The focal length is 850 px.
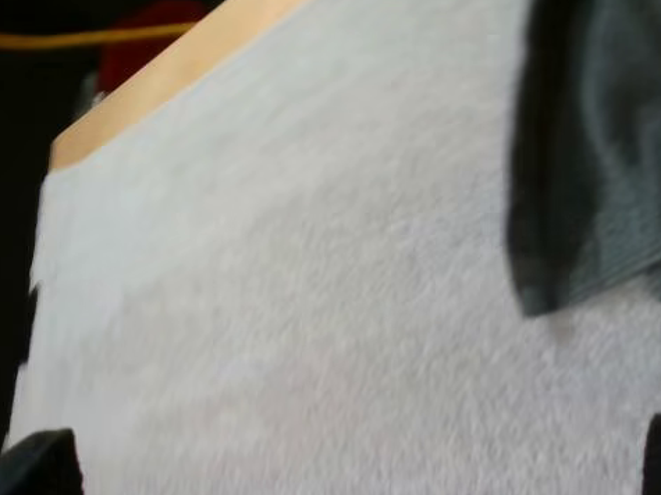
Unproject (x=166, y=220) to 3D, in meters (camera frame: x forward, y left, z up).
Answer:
(0.632, 0.122, 0.020)

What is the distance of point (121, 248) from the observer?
26.48 inches

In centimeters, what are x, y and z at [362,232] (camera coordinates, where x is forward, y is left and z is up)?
(46.3, -1.7, 0.8)

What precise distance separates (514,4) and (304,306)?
0.635ft

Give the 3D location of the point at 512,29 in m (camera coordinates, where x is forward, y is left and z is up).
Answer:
(0.425, -0.089, 0.106)

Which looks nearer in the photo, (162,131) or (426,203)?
(426,203)

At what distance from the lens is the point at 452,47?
0.452 m

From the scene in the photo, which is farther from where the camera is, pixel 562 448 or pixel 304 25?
pixel 304 25

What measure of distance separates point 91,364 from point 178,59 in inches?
9.76

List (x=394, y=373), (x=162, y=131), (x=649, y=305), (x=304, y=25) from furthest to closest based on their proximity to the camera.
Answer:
(x=162, y=131) > (x=304, y=25) > (x=394, y=373) > (x=649, y=305)

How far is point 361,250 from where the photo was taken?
46.0 cm

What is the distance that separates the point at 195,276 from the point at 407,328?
0.211 meters

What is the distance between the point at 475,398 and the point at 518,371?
0.080 ft

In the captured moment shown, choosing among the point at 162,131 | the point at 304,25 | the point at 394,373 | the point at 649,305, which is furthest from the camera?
the point at 162,131

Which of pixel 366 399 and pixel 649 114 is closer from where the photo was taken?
pixel 649 114

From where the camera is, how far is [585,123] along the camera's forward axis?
0.347 metres

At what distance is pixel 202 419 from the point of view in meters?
0.526

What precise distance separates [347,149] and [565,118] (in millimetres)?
165

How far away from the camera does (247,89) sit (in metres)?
0.591

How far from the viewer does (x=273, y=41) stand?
57.7cm

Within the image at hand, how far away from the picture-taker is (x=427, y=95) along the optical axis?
45.7 cm

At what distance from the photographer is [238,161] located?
57.9cm

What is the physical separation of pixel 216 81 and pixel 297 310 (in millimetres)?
218
